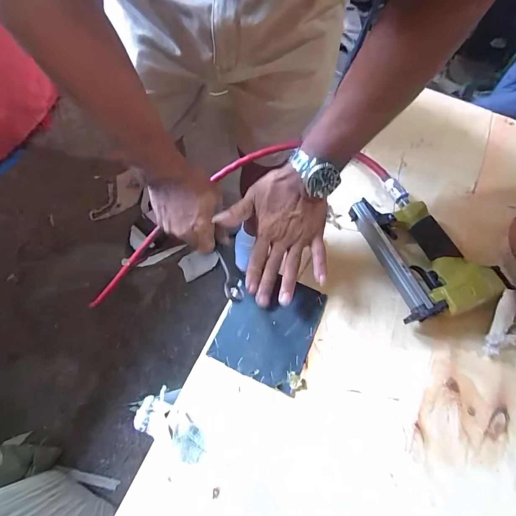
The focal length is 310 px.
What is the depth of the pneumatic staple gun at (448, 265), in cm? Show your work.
Endpoints: (363, 198), (426, 320)
Actual size ≈ 19.5 cm
Size in pixels = √((426 - 363)² + (320 - 198)²) = 137 px
Distance from the camera = focal length · actual size / size in pixels = 310 · 19.5 / 137 = 44.1 cm
